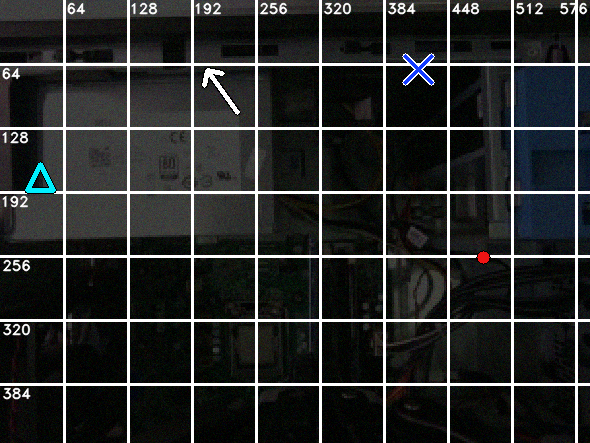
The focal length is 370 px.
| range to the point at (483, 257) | 243 millimeters |
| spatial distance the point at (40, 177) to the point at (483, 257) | 265 millimeters |
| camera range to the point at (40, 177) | 180 millimeters |
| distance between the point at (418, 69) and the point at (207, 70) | 104 millimeters |
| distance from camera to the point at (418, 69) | 182 millimeters |
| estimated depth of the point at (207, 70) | 175 millimeters |
